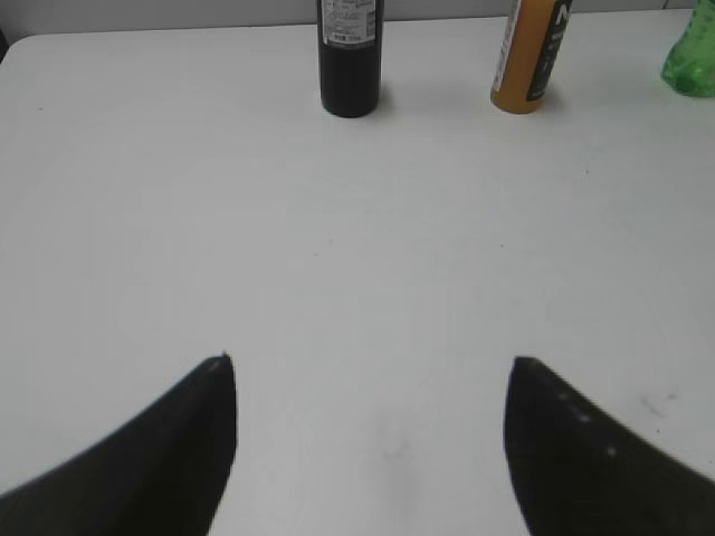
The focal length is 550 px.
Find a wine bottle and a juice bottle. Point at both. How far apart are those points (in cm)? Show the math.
Wine bottle: at (350, 57), depth ~ 51.4 cm
Juice bottle: at (535, 57), depth ~ 52.5 cm
Difference across the image ~ 17.6 cm
Depth difference = 52.5 - 51.4 = 1.1 cm
Distance = sqrt(difference across the image**2 + depth difference**2) = sqrt(17.6**2 + 1.1**2) = 17.6 cm
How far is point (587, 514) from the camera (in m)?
0.082
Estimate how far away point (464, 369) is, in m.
0.383
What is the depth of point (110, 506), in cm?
6.7
